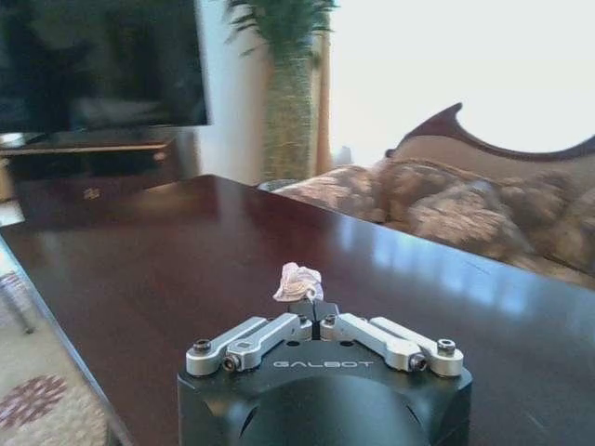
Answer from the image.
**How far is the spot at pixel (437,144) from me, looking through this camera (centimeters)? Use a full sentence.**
Looking through the camera, the spot at pixel (437,144) is about 166.1 cm away.

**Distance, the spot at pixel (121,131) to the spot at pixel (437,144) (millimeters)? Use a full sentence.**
The segment joining the spot at pixel (121,131) and the spot at pixel (437,144) has a length of 1934 mm.

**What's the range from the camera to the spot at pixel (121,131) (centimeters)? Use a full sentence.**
The depth of the spot at pixel (121,131) is 236.6 cm.

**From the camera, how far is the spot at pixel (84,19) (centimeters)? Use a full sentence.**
From where the picture was taken, the spot at pixel (84,19) is about 206.1 cm away.

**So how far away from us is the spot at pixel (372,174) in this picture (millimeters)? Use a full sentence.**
In camera coordinates, the spot at pixel (372,174) has a depth of 1649 mm.

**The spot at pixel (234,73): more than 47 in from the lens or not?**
yes

